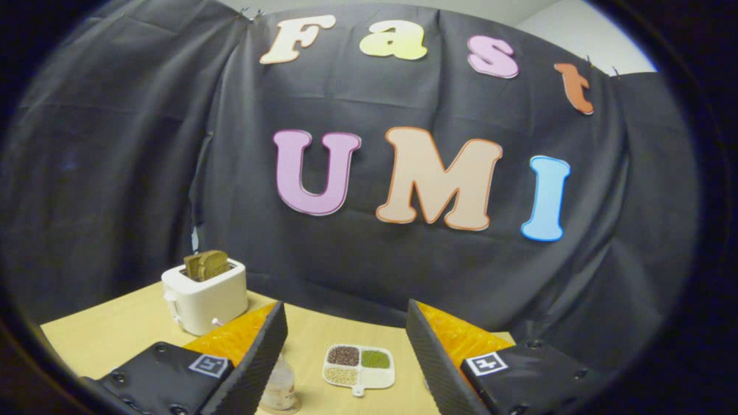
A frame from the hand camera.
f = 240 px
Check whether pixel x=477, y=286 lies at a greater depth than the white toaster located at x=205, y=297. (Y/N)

Y.

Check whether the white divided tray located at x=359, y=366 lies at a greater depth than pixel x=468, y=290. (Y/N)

N.

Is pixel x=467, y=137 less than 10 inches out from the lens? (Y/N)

N.

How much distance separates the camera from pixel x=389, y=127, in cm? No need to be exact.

About 69 centimetres.

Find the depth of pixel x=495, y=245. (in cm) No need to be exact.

Maybe 63 centimetres.

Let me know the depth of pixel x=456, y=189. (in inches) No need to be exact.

About 26 inches from the camera.

